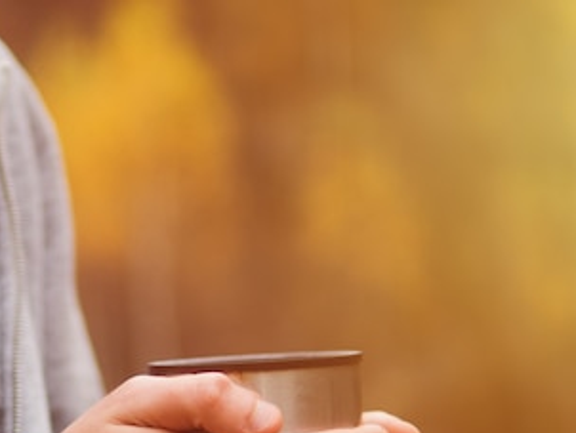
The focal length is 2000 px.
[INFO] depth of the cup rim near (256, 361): 90.7 centimetres
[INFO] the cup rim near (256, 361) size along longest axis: 9.7 centimetres
